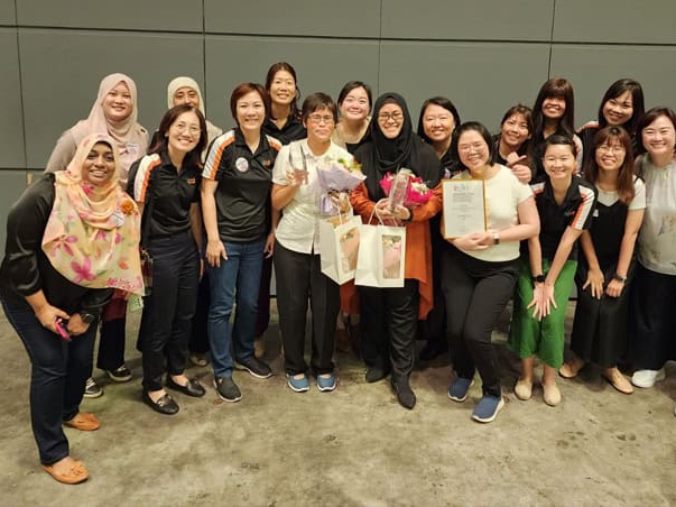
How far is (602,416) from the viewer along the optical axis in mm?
3103

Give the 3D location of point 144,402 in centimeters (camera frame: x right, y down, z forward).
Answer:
(-104, 80, 327)

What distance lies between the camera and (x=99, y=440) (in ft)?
9.54

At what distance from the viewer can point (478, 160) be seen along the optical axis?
291 cm

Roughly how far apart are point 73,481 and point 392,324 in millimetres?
1688

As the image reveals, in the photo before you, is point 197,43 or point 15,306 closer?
point 15,306

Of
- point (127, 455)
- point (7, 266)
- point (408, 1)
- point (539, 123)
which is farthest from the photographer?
point (408, 1)

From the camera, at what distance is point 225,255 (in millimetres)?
3195

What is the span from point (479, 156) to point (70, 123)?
3.37 metres

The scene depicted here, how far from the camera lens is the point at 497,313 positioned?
3.04 m

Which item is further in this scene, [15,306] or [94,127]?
[94,127]

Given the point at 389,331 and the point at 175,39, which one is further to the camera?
the point at 175,39

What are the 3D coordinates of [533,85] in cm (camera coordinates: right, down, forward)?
(157, -135, 470)

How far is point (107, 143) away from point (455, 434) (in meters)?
2.07

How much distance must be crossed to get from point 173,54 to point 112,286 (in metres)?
2.71

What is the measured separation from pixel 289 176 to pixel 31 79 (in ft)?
9.09

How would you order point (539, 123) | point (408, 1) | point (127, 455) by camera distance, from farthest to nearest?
point (408, 1) > point (539, 123) > point (127, 455)

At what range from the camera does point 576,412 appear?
3.15 meters

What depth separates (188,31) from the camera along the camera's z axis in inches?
182

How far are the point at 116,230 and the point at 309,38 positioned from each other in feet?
9.02

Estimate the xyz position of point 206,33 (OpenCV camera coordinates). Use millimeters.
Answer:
(-1000, -1688, 4618)

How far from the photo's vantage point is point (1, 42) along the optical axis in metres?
4.58

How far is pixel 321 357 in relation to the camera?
3403mm
